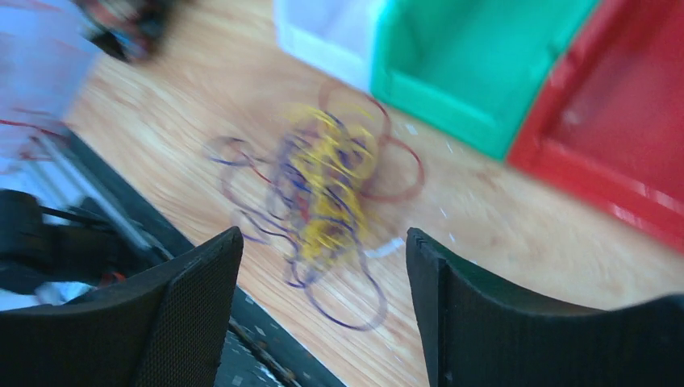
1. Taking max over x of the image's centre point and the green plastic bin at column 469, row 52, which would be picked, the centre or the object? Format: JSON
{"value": "the object"}
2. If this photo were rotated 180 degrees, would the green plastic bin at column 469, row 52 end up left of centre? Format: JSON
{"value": "yes"}
